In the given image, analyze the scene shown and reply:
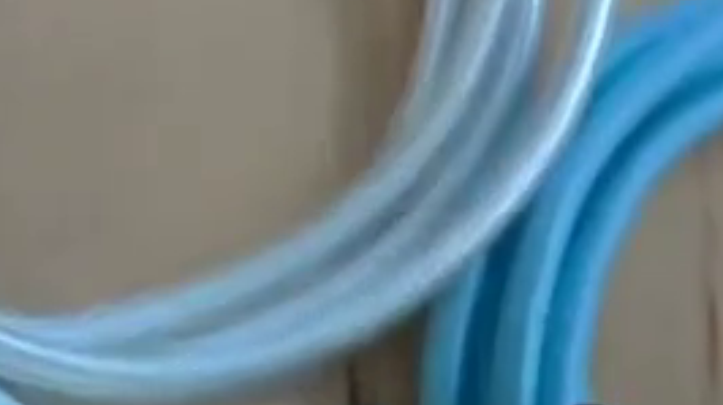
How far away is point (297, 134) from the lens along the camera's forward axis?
5.55 inches

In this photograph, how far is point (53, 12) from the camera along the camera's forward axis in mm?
146

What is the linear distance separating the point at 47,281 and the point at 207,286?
26 millimetres

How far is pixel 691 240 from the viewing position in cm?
13.7

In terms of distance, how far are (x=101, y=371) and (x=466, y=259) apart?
0.174 ft

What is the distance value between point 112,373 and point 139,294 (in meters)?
0.014

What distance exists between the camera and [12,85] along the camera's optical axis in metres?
0.143

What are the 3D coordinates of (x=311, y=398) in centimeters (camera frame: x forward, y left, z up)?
(12.9, 0.7, -2.9)

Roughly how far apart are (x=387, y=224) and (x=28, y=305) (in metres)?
0.055

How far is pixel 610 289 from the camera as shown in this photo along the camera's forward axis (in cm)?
13.5

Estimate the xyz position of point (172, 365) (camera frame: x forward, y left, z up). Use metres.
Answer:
(0.123, 0.026, -0.023)

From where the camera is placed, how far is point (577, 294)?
0.402 feet

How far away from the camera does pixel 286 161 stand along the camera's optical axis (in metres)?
0.140

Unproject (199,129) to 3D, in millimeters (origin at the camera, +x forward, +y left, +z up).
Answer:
(141, 25, 11)

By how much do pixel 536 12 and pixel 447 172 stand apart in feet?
0.094

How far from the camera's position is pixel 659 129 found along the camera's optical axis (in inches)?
5.11

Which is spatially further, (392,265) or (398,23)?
(398,23)

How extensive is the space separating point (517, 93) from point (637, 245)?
3.1 centimetres

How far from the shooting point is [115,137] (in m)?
0.141

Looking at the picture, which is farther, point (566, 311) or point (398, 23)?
point (398, 23)
